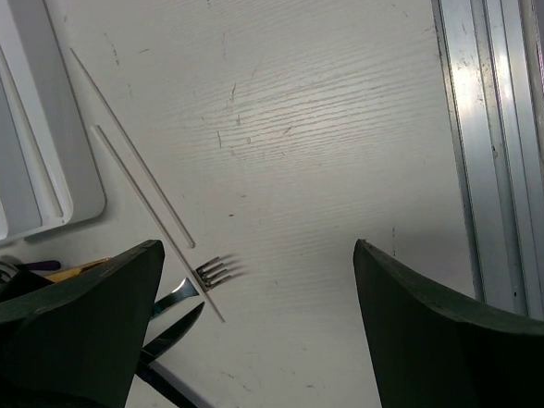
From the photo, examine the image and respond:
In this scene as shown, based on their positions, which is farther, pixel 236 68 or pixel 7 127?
pixel 7 127

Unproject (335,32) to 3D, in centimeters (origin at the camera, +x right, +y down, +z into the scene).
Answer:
(5.0, -13.5, 28.5)

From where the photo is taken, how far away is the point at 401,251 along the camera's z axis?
29.3 centimetres

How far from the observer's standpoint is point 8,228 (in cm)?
36.5

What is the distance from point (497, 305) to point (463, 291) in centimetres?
3.0

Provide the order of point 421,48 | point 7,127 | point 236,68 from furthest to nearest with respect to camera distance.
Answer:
point 7,127, point 236,68, point 421,48

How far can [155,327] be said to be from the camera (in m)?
0.377

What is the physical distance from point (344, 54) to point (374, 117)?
5.5 cm

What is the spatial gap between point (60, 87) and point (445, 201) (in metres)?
0.372

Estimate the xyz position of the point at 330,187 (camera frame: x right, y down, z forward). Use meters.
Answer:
(0.049, -0.014, 0.303)

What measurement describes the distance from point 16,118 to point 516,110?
47.5 cm

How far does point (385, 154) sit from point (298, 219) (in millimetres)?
90

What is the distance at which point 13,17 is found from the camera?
13.44 inches

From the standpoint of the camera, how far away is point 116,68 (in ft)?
1.144

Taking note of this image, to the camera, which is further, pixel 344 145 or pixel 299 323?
pixel 299 323

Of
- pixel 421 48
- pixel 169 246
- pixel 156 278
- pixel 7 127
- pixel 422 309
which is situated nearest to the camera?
pixel 422 309

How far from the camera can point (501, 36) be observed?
0.257 meters

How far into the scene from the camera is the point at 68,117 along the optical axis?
358 millimetres

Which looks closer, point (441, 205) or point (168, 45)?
point (441, 205)

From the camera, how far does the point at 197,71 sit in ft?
1.064

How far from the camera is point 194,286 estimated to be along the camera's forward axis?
0.354 m

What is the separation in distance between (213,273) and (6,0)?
325mm

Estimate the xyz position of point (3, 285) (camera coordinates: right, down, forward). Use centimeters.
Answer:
(-24.2, 7.3, 32.1)
